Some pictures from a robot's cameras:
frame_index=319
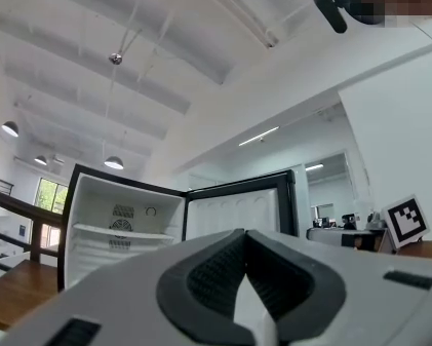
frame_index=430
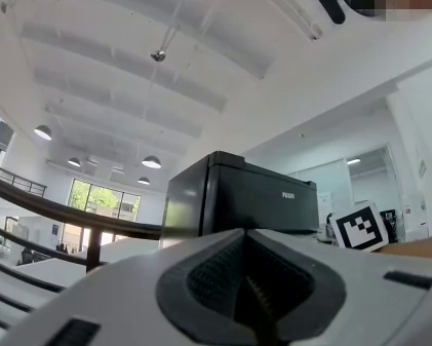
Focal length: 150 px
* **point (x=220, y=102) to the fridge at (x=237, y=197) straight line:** 3.80 m.
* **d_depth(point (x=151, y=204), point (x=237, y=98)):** 3.77 m.
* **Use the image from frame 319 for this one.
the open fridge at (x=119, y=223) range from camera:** 0.64 m.
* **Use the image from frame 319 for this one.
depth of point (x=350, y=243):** 0.17 m.
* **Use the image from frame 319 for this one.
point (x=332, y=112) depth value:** 2.54 m.
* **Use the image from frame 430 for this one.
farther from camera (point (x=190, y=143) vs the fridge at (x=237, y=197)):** Point (x=190, y=143).
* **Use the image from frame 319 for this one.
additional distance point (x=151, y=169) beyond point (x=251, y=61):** 3.13 m.
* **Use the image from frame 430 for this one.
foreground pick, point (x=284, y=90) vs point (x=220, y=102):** Point (x=284, y=90).
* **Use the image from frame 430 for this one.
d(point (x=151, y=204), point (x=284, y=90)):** 6.93 m.
